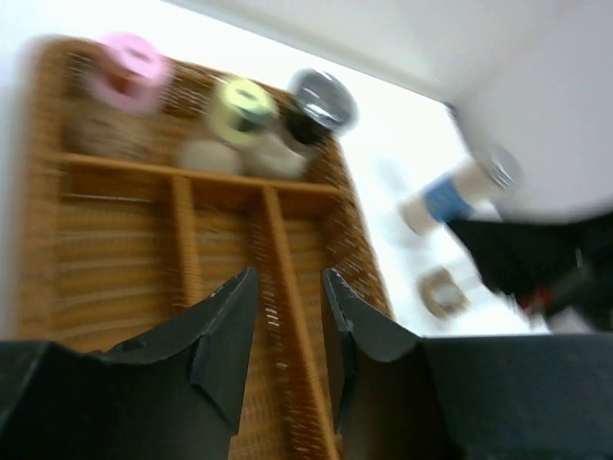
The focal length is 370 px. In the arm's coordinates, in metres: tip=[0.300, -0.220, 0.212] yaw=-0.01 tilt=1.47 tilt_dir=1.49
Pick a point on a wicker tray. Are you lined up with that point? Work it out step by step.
Wicker tray: at (130, 241)
Going straight down, the gripper lands at: (167, 369)
Gap right in the picture ~ -0.049 m
Gap up in the picture ~ 0.097 m
Picture right, in the arm's axes = (cos(yaw), sin(yaw)) = (cos(-0.01), sin(-0.01)) = (1.000, -0.010)
Picture up, in the arm's axes = (-sin(yaw), cos(yaw)) = (0.010, 1.000)
Move = gap right * picture right + gap up * picture up = -0.049 * (1.000, -0.010) + 0.097 * (0.010, 1.000) = (-0.048, 0.097) m
Goal = tip + move = (0.300, -0.220) + (-0.048, 0.097) = (0.252, -0.123) m
Length of the move = sqrt((-0.048)**2 + 0.097**2) = 0.108 m
Lined up (within 0.02 m)? 0.108 >= 0.02, so no
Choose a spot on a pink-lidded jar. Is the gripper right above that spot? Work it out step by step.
Pink-lidded jar: at (128, 79)
Going straight down, the gripper lands at: (167, 369)
Gap right in the picture ~ -0.085 m
Gap up in the picture ~ 0.162 m
Picture right, in the arm's axes = (cos(yaw), sin(yaw)) = (cos(-0.01), sin(-0.01)) = (1.000, -0.010)
Picture up, in the arm's axes = (-sin(yaw), cos(yaw)) = (0.010, 1.000)
Move = gap right * picture right + gap up * picture up = -0.085 * (1.000, -0.010) + 0.162 * (0.010, 1.000) = (-0.083, 0.163) m
Goal = tip + move = (0.300, -0.220) + (-0.083, 0.163) = (0.217, -0.057) m
Length of the move = sqrt((-0.083)**2 + 0.163**2) = 0.183 m
Lined up (within 0.02 m)? 0.183 >= 0.02, so no
